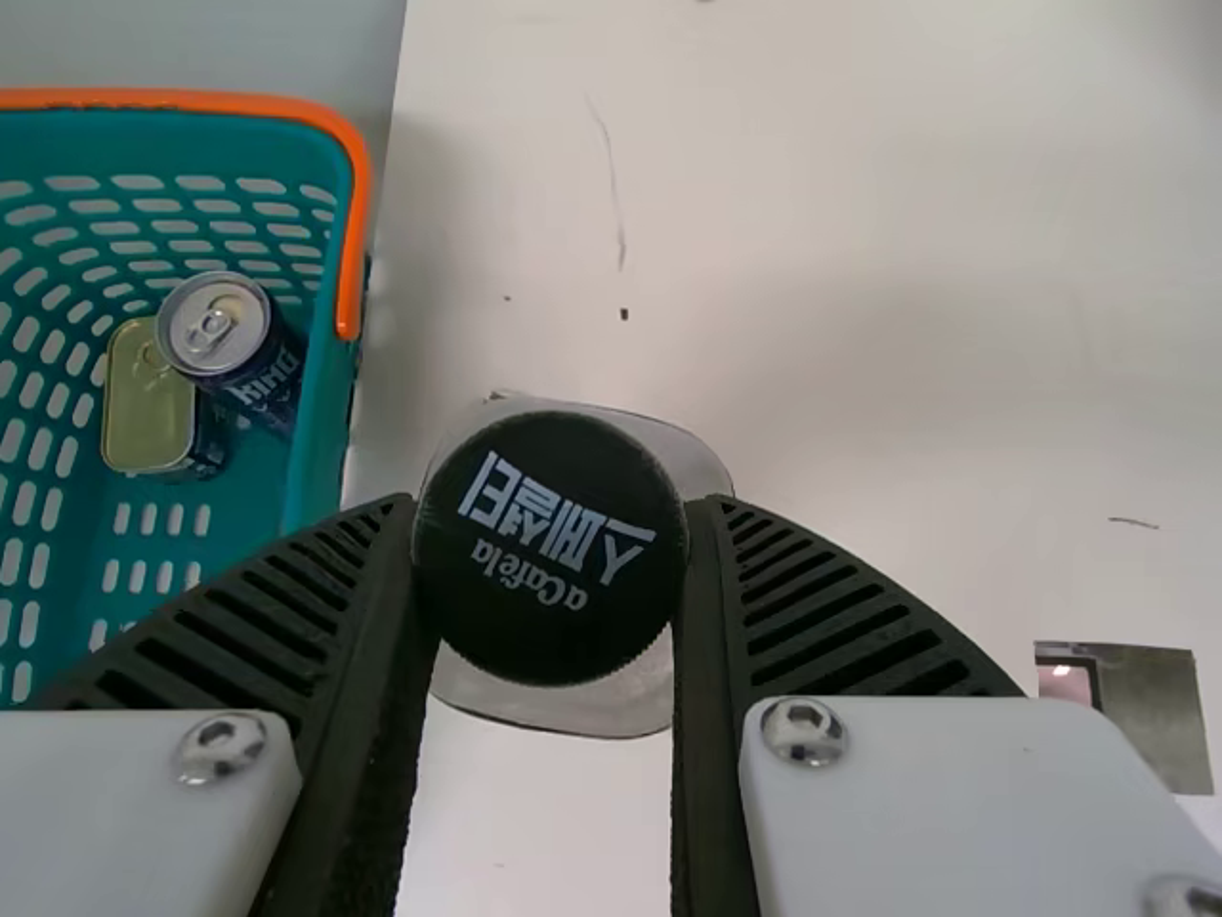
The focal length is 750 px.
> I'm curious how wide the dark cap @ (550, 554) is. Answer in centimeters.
roughly 3.9 cm
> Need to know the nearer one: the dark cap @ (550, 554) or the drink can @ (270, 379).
the dark cap
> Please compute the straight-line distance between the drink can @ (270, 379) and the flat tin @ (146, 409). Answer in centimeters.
roughly 14.2 cm
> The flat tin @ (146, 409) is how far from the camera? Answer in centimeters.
roughly 45.0 cm
